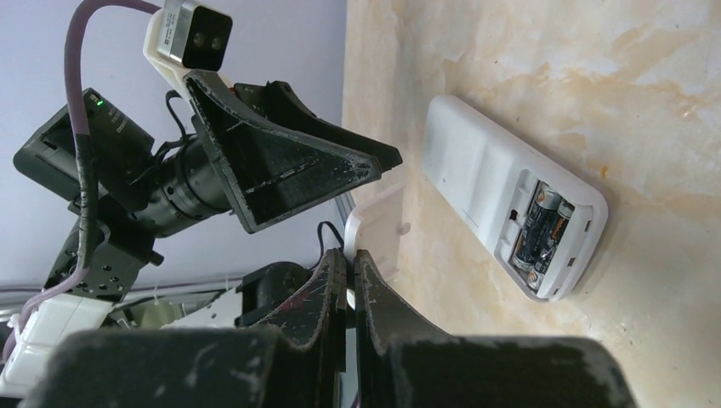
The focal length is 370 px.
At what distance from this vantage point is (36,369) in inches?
13.78

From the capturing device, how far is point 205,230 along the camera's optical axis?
2.307 feet

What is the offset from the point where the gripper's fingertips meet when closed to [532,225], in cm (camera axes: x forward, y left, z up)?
(0.4, -7.6, 1.2)

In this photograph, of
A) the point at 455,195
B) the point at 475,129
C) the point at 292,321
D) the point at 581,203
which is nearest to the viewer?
the point at 292,321

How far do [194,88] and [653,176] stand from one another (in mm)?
223

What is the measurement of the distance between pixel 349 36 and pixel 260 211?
35.4 centimetres

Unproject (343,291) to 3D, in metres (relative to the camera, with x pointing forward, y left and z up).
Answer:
(0.101, 0.005, -0.024)

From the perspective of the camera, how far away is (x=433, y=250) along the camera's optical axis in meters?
0.287

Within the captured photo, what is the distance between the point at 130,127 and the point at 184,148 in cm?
3.9

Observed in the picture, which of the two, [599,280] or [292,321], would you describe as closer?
[292,321]

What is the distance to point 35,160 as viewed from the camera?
0.798 feet

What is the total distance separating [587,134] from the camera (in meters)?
0.140

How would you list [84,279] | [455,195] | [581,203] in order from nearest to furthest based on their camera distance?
[581,203] → [455,195] → [84,279]

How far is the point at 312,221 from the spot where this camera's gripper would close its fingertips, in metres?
0.611

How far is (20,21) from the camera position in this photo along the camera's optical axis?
462 millimetres

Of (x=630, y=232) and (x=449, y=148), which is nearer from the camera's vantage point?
(x=630, y=232)

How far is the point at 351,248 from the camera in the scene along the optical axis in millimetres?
131

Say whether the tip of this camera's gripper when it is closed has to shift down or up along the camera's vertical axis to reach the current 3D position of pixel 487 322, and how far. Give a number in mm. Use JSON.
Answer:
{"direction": "down", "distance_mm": 49}

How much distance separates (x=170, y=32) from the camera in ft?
0.773

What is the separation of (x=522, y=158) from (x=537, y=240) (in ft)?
0.113

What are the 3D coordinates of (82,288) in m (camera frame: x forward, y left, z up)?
(0.296, 0.226, -0.067)

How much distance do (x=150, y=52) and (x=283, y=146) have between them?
4.50 inches

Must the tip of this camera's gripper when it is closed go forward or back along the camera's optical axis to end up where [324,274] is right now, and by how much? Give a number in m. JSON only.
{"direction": "back", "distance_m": 0.037}

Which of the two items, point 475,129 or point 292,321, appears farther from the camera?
point 475,129

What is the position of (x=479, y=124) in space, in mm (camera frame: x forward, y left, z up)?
(185, -60, 41)

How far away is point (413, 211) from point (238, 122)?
0.165 m

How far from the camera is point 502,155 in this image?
16.5cm
